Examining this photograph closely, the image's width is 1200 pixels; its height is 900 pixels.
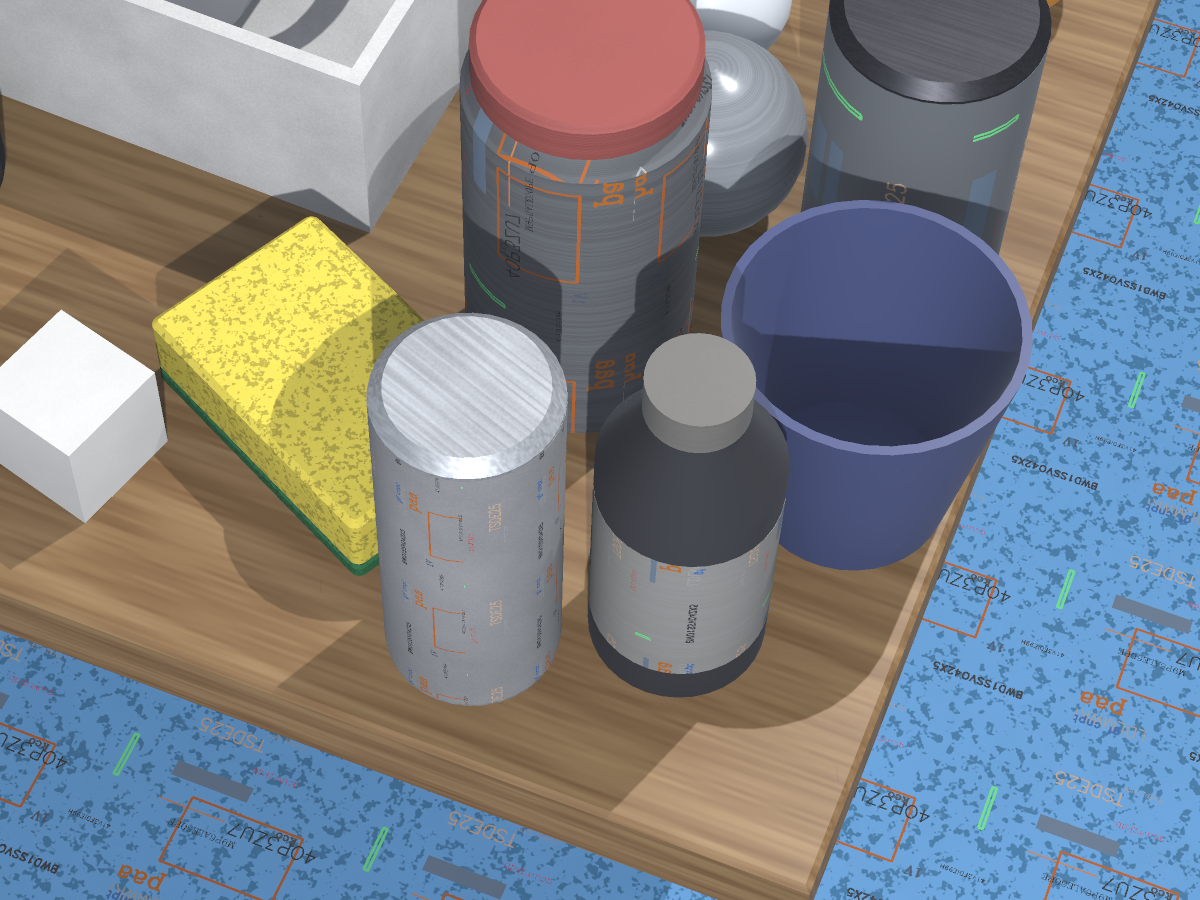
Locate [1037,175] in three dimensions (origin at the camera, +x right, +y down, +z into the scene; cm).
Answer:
(14.8, -9.3, 96.0)

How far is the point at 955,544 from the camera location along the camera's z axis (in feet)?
6.22

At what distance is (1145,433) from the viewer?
1947mm

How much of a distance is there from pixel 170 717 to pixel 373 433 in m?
1.10

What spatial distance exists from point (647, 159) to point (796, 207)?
0.17 metres

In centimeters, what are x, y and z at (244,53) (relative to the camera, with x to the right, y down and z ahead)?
(-11.1, -12.4, 88.9)

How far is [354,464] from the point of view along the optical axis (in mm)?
854

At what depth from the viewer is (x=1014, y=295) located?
0.82 meters

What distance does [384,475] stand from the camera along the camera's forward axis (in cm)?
75.5

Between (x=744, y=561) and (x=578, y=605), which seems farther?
(x=578, y=605)

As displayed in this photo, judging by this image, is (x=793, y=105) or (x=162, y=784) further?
(x=162, y=784)

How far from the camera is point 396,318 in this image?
884 mm

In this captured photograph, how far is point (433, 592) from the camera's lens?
0.79 metres

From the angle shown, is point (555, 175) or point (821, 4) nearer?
point (555, 175)

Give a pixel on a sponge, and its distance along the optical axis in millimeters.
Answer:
(292, 375), 871 millimeters

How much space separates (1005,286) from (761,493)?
11.0cm

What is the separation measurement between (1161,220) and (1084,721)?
16.40 inches

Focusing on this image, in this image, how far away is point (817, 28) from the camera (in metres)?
0.99
